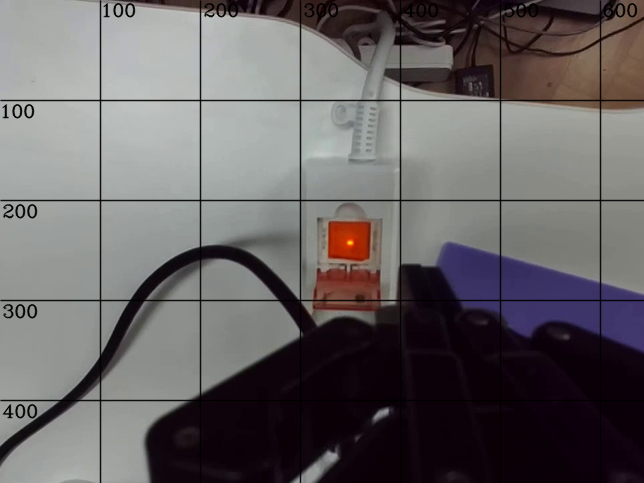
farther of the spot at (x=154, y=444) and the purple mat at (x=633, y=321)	The purple mat at (x=633, y=321)
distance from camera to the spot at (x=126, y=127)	11.0 inches
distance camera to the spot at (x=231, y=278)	11.8 inches
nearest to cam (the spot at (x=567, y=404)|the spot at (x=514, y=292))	The spot at (x=567, y=404)
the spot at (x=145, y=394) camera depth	12.7 inches
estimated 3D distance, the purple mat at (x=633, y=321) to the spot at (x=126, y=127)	12.6 inches
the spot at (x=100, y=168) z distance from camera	11.2 inches
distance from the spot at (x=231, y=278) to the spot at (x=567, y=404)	9.2 inches
